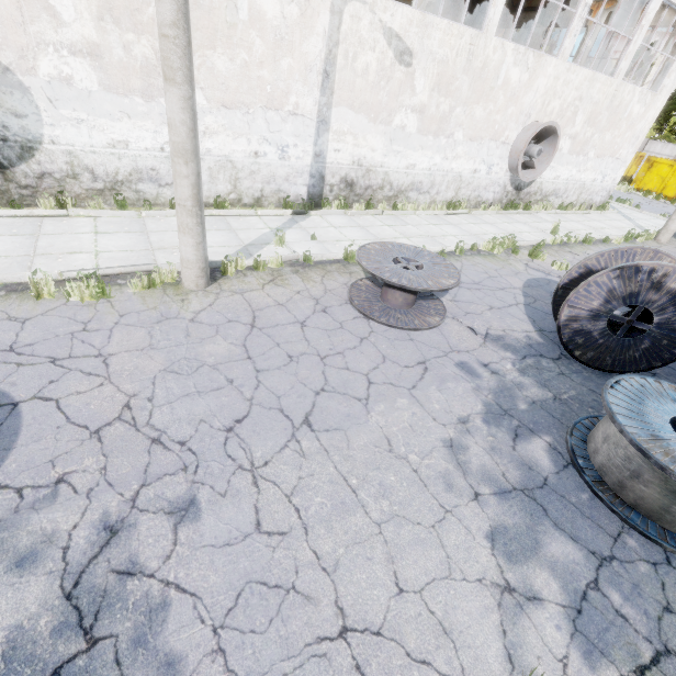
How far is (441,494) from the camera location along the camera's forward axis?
3.94 metres

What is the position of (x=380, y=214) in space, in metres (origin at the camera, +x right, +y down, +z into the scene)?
(1.48, -4.33, 12.35)

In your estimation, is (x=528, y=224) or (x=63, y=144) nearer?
(x=63, y=144)

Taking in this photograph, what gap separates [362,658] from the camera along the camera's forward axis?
2.69 m

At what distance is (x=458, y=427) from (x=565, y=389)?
246cm

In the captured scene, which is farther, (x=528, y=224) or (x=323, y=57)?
(x=528, y=224)

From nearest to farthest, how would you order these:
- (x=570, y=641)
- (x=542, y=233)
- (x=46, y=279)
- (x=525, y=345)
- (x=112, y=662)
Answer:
(x=112, y=662)
(x=570, y=641)
(x=46, y=279)
(x=525, y=345)
(x=542, y=233)

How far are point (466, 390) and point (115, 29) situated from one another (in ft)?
32.5

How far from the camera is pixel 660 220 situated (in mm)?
20554

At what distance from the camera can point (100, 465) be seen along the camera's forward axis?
3.57 metres

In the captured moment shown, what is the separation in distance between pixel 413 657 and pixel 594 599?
191 centimetres

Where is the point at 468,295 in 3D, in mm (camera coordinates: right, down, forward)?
(3029, -985, 8195)

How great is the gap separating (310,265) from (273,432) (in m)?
4.84

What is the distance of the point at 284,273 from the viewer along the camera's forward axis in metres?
7.61

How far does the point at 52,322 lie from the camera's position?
518cm

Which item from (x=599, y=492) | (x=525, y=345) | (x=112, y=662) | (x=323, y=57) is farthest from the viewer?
(x=323, y=57)

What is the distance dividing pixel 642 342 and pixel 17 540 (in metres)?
8.64

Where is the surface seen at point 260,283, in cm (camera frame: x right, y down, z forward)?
(-156, -110, 710)

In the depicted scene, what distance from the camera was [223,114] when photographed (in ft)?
29.6

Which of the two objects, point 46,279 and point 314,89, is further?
point 314,89

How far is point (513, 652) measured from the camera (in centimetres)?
288

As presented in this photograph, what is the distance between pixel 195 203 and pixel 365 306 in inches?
137

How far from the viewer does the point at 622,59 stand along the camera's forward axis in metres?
14.6
